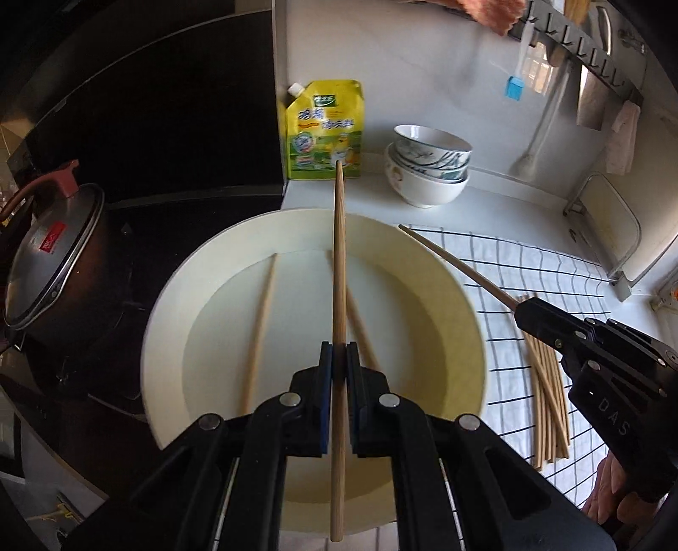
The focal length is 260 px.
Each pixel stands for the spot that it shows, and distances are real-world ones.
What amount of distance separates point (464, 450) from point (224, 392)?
21.3 centimetres

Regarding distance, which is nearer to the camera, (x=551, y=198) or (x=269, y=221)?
(x=269, y=221)

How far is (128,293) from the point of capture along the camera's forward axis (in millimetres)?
218

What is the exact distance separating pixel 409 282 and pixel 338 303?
159mm

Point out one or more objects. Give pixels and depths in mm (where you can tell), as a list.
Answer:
- lidded pot (51, 262)
- white basin (163, 339): 193 mm
- yellow pouch (324, 131): 369 mm
- metal rack (610, 225)
- wooden chopstick (339, 254): 150 mm

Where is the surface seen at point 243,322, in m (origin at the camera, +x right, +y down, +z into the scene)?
(-0.096, 0.038, 0.246)

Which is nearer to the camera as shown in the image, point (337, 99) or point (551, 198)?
point (337, 99)

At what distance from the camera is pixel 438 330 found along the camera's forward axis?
252mm

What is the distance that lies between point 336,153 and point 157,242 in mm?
324

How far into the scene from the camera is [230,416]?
0.640 feet

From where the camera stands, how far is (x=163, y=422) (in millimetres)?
148

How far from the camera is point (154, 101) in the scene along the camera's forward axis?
0.238m

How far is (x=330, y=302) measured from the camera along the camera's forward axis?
0.265 m

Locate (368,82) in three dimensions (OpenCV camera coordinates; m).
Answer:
(0.047, -0.316, 0.313)

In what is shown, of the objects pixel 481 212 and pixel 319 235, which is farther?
pixel 481 212

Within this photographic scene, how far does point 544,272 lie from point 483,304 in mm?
164

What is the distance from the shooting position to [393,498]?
140 mm

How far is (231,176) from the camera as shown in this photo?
1.231 feet
